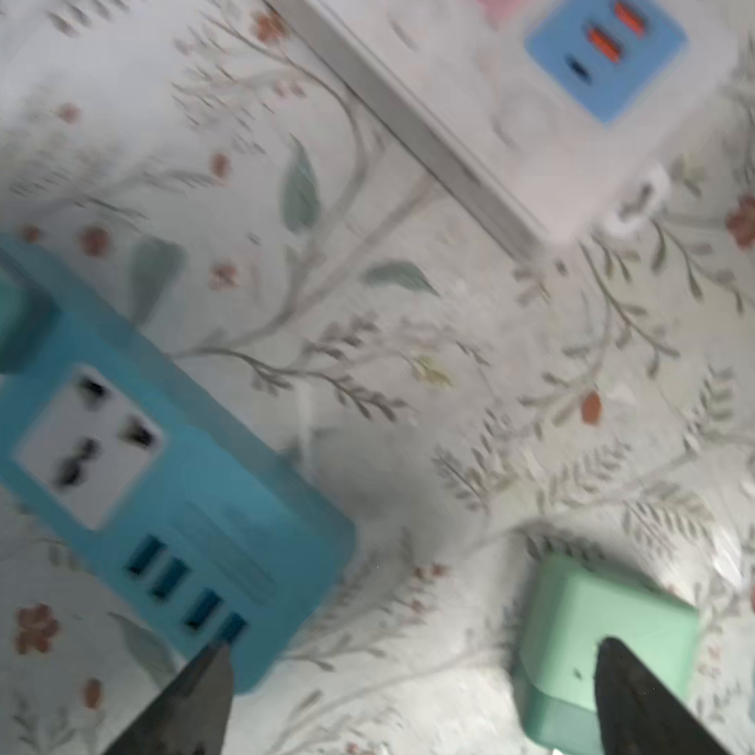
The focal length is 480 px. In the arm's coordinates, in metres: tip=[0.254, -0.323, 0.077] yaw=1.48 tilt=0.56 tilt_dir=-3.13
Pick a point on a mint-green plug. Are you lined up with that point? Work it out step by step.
Mint-green plug: pixel (591, 617)
Going straight down, the gripper lands at: (420, 577)
Offset right in the picture: about 0.049 m
Offset up in the picture: about -0.004 m
Picture right, in the arm's axes = (cos(yaw), sin(yaw)) = (cos(1.48), sin(1.48)) = (0.091, 0.996)
Picture up, in the arm's axes = (-sin(yaw), cos(yaw)) = (-0.996, 0.091)
Move = offset right * picture right + offset up * picture up = 0.049 * (0.091, 0.996) + (-0.004) * (-0.996, 0.091) = (0.008, 0.048) m
New position = tip + move = (0.254, -0.323) + (0.008, 0.048) = (0.262, -0.275) m
Distance to move = sqrt(0.008^2 + 0.048^2) = 0.049 m
Lined up (within 0.02 m)? 0.049 >= 0.02, so no
